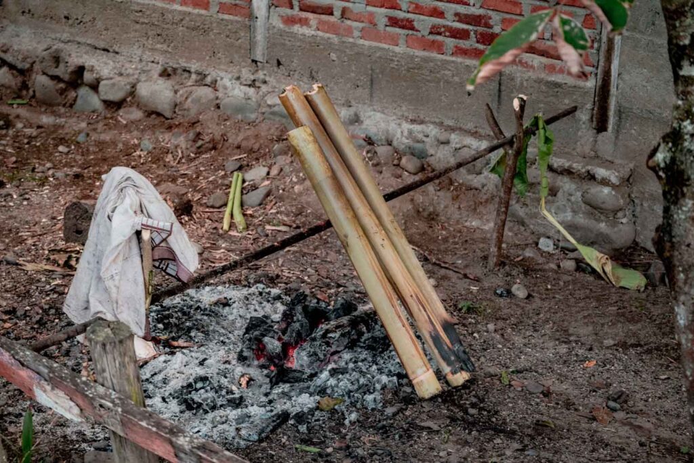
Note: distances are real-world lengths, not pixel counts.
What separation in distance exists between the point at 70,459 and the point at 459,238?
9.61ft

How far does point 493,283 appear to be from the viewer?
16.9ft

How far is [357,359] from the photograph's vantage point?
4.23 meters

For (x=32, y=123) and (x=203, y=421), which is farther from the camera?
(x=32, y=123)

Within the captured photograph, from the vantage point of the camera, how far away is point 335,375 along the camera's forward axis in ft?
13.5

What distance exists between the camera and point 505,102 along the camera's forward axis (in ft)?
17.8

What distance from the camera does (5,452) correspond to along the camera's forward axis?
3580mm

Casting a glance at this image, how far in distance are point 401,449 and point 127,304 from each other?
1.43 m

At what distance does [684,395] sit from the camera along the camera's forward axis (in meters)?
4.04

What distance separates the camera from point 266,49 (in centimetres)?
613

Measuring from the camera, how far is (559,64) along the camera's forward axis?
5.17 m

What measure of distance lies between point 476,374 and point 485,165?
1.80m

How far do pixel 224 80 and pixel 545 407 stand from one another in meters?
3.65

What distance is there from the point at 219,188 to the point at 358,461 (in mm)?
2896

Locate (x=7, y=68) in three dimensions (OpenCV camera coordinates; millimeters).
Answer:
(-2857, -1370, 7000)

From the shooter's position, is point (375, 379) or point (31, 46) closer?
point (375, 379)

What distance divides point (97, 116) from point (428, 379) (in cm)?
418

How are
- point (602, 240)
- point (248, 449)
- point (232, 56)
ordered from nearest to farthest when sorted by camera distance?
point (248, 449) < point (602, 240) < point (232, 56)

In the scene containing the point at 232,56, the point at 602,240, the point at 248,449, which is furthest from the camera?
the point at 232,56

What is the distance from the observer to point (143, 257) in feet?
12.5

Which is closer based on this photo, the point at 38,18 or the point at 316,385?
the point at 316,385

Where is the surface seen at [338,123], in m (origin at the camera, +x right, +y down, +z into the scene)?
(-0.04, -0.53, 4.11)

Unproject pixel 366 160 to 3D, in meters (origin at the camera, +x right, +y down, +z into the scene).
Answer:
(0.14, -0.50, 5.86)
